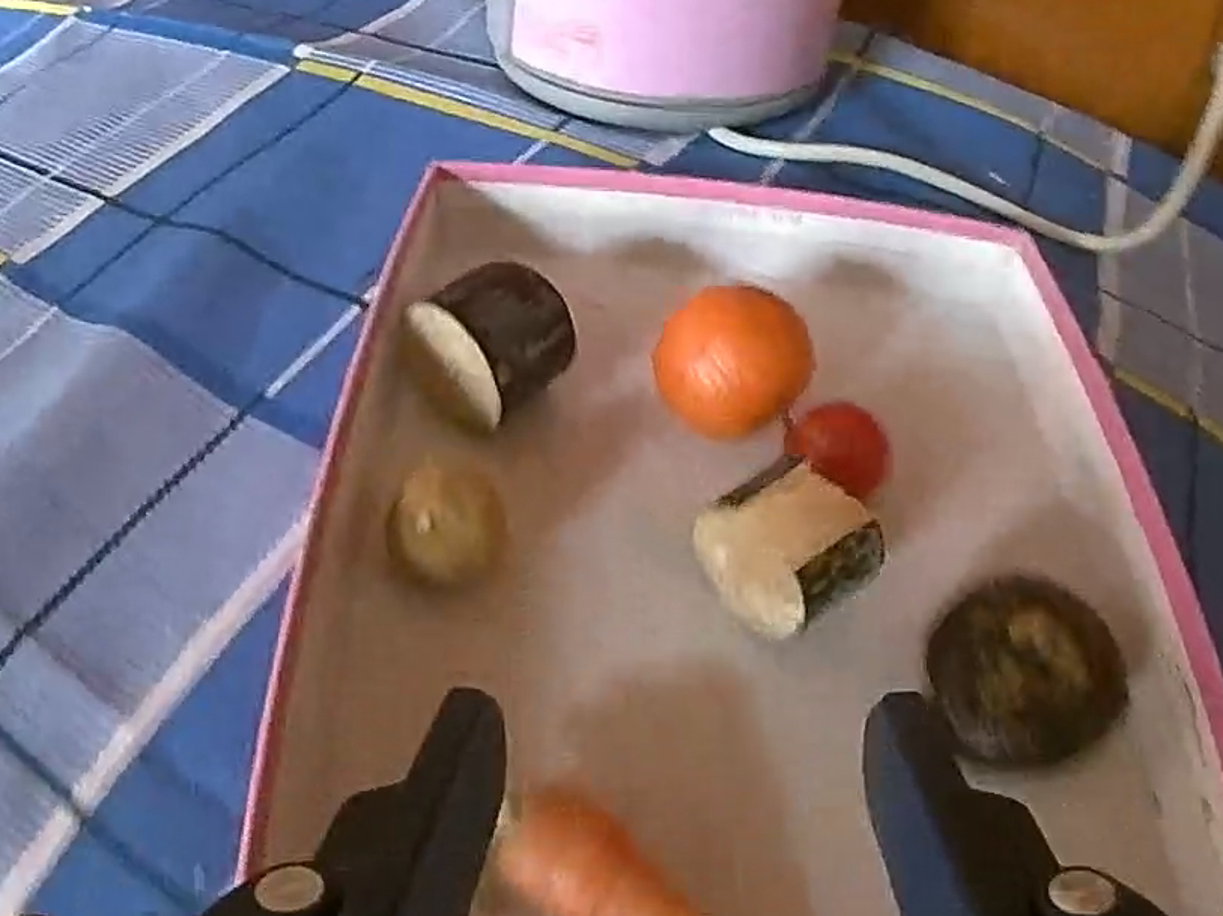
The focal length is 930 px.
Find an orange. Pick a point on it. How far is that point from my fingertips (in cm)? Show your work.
Where the fingertips would meet: at (679, 709), depth ≈ 13.1 cm
Orange: at (733, 352), depth ≈ 21.6 cm
Ahead = object depth − fingertip depth = 21.6 − 13.1 = 8.5 cm
Right of the fingertips ≈ 1.3 cm
Down from the fingertips ≈ -6.2 cm
Distance = √(ahead² + right² + down²) = √(8.5² + 1.3² + (-6.2)²) = 10.6 cm
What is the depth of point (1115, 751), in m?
0.194
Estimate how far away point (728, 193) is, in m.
0.271
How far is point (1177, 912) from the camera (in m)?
0.166
